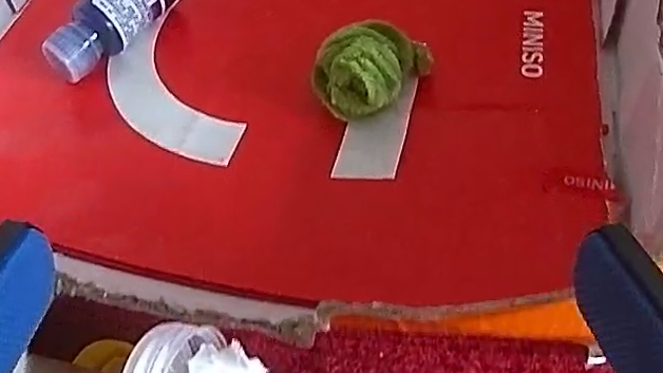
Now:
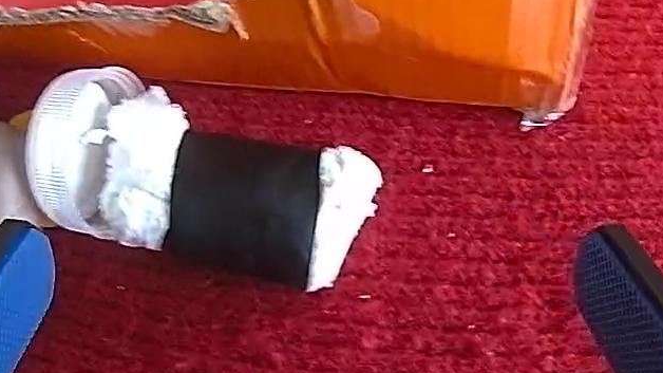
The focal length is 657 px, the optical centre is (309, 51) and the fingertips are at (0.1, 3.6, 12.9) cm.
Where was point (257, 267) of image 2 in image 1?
out of view
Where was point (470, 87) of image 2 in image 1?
[538, 333]
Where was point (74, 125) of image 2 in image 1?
out of view
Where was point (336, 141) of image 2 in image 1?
out of view
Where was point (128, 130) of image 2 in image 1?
out of view
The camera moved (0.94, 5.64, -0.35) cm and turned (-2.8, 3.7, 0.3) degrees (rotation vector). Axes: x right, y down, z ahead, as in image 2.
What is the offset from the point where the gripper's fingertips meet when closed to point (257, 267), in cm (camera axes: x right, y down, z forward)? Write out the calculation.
Match in image 1: out of view, so can't triangulate
Depth by eye ~ 13.8 cm
Right of the camera ~ -1.1 cm
Down from the camera ~ 4.7 cm
From the fingertips = (right, down, depth) - fingertips = (-1.1, 4.7, 13.8) - (0.1, 3.6, 12.9) = (-1.2, 1.1, 0.9) cm
Would the fingertips close on that exact spot? maybe
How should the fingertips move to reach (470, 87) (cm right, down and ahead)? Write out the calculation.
Match in image 1: (538, 333)
Lens distortion: too large to triangulate
Depth by eye ~ 15.9 cm
Right of the camera = (x - centre x) * depth / focal length = (470 - 309) * 15.9 / 657 = 3.9 cm
Down from the camera = (y - centre y) * depth / focal length = (87 - 51) * 15.9 / 657 = 0.9 cm
From the fingertips = (right, down, depth) - fingertips = (3.9, 0.9, 15.9) - (0.1, 3.6, 12.9) = (3.8, -2.7, 3.0) cm
Would the fingertips close on that exact spot? no
